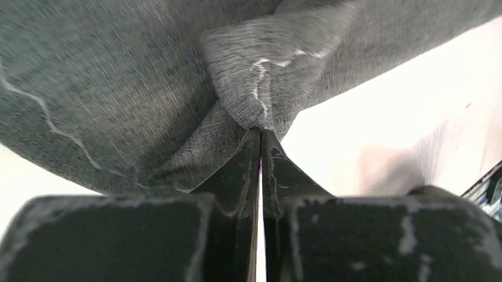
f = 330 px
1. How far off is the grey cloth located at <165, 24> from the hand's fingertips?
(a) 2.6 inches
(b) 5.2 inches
a
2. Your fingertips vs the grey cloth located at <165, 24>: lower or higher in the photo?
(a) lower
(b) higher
a
